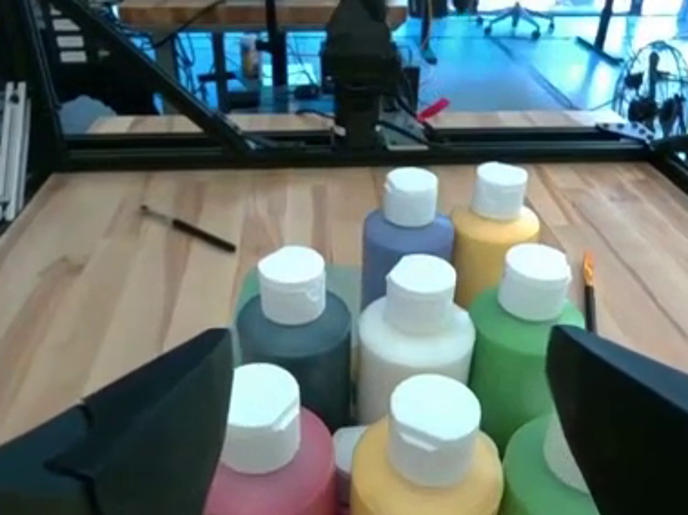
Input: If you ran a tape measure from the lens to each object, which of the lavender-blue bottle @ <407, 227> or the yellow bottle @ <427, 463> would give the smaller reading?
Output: the yellow bottle
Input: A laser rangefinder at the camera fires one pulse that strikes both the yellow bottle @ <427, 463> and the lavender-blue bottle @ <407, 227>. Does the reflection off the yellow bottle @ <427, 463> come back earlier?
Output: yes
